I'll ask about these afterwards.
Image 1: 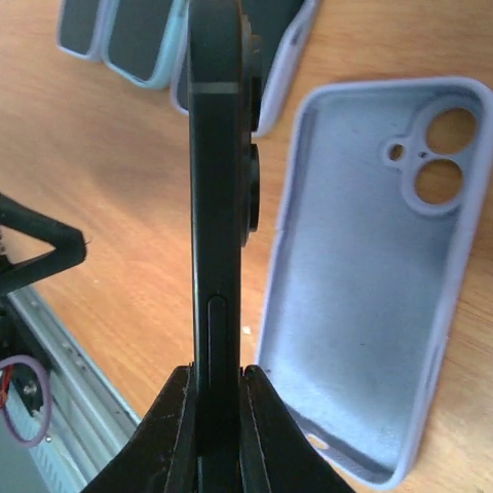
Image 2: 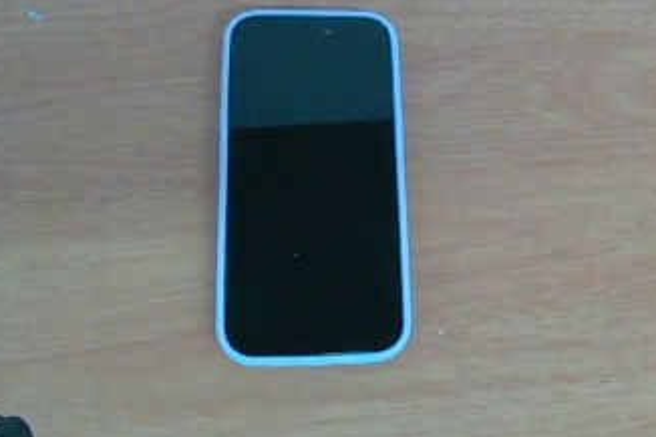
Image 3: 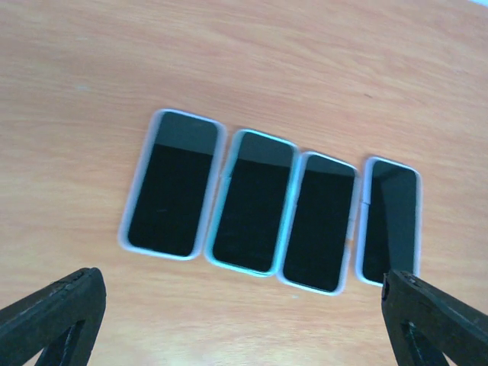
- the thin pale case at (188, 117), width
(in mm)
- About 82 millimetres.
